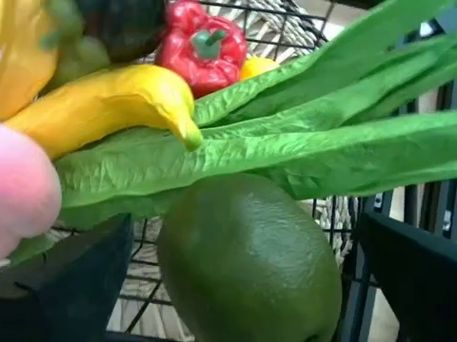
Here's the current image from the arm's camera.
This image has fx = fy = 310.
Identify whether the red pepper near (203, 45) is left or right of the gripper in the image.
Confirmed: left.
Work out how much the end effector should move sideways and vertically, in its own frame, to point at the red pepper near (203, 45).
Move the gripper 23 mm left and 62 mm up.
